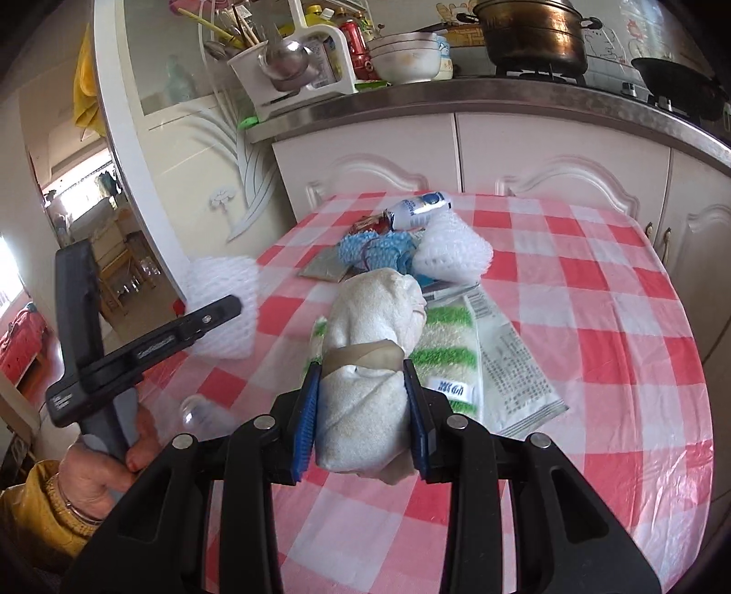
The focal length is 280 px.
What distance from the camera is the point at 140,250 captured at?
194.9 centimetres

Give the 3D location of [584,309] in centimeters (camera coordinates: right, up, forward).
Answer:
(21.0, -1.0, 20.2)

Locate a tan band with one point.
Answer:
(363, 357)

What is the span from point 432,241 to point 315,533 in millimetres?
225

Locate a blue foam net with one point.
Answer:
[375,245]

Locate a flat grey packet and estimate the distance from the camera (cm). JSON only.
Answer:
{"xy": [322, 272], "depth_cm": 32.7}

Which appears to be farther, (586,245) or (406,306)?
(586,245)

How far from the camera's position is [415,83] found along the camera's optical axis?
335 mm

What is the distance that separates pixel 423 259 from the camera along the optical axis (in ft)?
0.71

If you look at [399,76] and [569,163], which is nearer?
[569,163]

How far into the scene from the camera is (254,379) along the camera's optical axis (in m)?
0.24

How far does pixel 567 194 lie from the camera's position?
0.35 meters

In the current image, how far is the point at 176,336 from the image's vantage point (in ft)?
0.47

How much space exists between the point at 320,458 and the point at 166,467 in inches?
2.07

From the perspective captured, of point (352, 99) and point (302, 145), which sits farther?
point (302, 145)

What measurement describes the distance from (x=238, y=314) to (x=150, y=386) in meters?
0.19

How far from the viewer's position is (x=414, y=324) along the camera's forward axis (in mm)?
120

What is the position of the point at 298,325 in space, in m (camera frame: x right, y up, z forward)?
(-0.065, -0.027, 0.280)

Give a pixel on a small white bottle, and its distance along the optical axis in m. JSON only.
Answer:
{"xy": [418, 208], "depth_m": 0.345}

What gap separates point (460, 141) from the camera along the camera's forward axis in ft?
1.28

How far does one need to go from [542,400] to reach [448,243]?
0.452ft

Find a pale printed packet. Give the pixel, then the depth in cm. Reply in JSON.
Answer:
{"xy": [512, 366], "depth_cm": 17.3}
